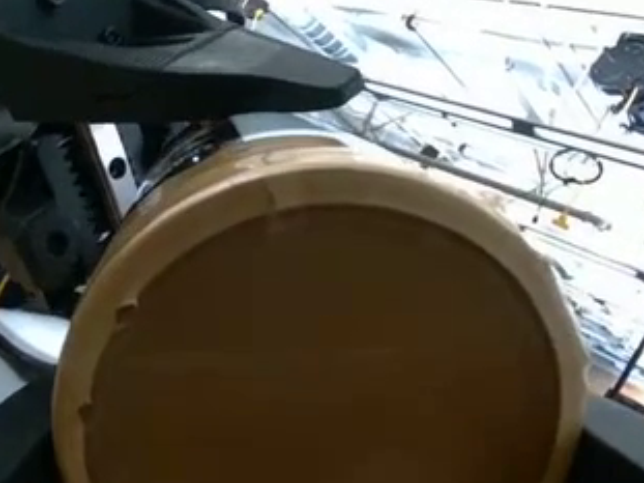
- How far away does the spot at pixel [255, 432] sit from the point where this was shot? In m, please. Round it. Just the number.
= 0.08
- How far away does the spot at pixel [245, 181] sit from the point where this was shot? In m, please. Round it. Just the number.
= 0.07
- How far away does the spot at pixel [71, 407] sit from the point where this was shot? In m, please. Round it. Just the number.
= 0.07
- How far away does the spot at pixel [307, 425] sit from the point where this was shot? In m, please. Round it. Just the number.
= 0.08
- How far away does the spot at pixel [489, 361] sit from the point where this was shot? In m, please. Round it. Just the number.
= 0.08
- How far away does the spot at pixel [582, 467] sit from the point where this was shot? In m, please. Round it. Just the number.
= 0.08
